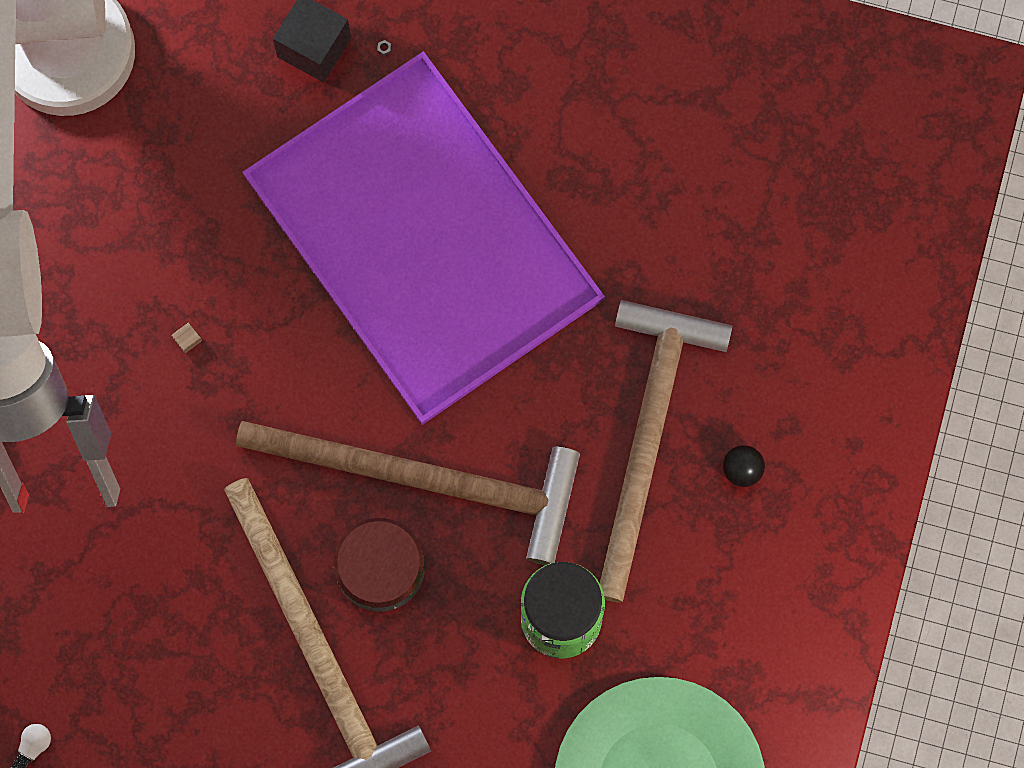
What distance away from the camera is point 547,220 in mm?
2684

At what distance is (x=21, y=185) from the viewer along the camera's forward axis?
2.705 meters

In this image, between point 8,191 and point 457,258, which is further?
point 457,258

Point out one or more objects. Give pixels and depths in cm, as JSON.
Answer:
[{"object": "bulb", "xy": [32, 744], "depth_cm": 255.6}, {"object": "jar", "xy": [562, 609], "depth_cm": 249.1}]

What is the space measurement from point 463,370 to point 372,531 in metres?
0.186

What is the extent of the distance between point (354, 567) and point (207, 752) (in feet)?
0.723

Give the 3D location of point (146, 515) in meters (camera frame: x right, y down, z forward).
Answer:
(-0.348, 0.125, 2.631)

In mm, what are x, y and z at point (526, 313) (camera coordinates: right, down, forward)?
(14, -68, 2672)

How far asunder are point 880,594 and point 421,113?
64.7 centimetres

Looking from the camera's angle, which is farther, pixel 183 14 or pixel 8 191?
pixel 183 14

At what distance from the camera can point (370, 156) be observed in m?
2.708

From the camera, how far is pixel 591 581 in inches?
98.28

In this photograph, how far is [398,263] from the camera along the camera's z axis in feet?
8.803

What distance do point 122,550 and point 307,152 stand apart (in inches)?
16.91

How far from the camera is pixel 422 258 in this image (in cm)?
268.4

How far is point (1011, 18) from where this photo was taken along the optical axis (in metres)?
3.427

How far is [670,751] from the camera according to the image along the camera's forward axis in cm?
257.5

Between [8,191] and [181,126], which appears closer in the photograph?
[8,191]
